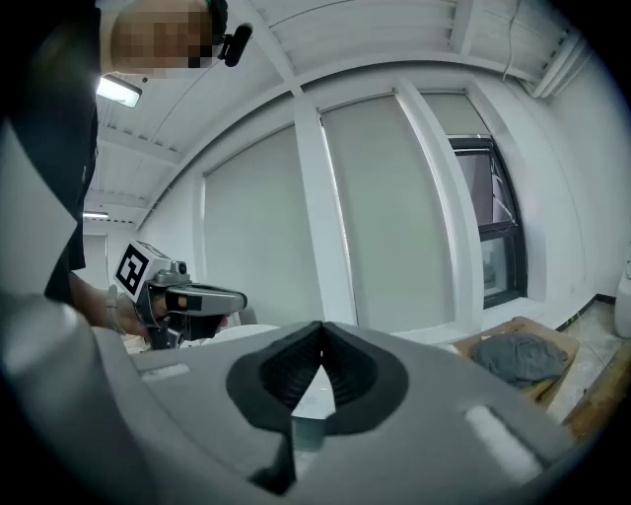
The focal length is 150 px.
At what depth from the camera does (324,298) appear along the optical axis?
106.6 cm

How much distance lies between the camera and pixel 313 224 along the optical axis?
1115mm

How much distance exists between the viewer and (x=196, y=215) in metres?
1.726

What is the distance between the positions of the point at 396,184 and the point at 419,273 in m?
0.724

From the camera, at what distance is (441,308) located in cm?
94.4

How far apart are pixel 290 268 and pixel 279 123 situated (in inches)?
64.18

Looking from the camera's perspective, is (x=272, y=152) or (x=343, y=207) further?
(x=272, y=152)

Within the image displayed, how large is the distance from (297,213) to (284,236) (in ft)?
0.796

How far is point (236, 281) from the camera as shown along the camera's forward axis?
1564mm

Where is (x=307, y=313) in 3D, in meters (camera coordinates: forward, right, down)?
(1.283, -0.108, 0.593)

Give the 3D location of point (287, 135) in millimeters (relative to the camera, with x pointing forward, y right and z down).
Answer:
(1416, -351, -1244)

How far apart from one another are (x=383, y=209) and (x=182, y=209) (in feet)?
8.832

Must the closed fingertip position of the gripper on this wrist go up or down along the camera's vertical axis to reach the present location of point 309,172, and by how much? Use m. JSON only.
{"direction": "up", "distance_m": 0.671}

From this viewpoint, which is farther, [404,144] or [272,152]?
[272,152]

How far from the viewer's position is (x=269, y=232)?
143.0cm

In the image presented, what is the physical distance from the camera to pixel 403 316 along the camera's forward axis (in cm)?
103.9

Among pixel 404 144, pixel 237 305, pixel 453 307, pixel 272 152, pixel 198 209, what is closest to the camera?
pixel 237 305

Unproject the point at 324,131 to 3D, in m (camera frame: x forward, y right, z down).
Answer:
(1.271, 0.058, -1.155)

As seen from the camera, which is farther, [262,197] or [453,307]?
[262,197]

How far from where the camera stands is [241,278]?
1539mm

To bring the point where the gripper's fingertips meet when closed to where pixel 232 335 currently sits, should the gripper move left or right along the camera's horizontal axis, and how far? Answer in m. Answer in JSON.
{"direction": "left", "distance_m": 0.647}

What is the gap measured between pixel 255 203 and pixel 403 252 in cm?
148.9

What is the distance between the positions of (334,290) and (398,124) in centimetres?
157.5

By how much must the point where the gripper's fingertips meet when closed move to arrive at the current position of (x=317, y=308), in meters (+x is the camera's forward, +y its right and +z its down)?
(1.147, -0.002, 0.478)

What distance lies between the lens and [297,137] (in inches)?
47.22

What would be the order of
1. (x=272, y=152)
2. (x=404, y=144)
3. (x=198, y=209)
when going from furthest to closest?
(x=198, y=209) > (x=272, y=152) > (x=404, y=144)

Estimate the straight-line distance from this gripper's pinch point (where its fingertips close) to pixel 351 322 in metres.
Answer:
1.041
